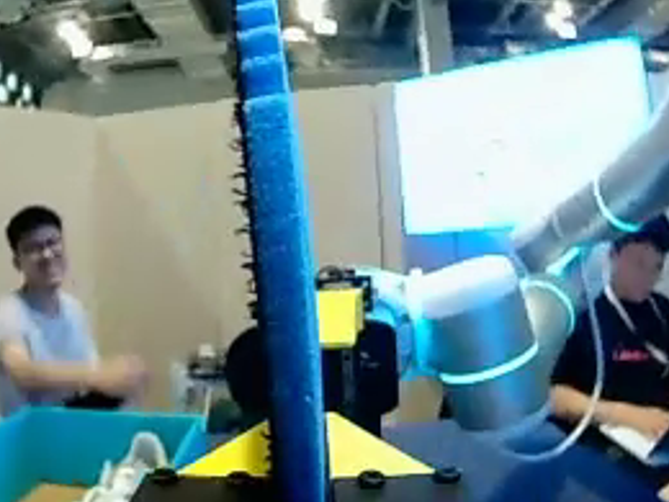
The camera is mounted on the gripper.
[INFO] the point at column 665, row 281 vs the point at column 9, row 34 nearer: point at column 665, row 281
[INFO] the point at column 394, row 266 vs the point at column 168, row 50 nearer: point at column 394, row 266
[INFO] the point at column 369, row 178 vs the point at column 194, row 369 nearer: point at column 194, row 369
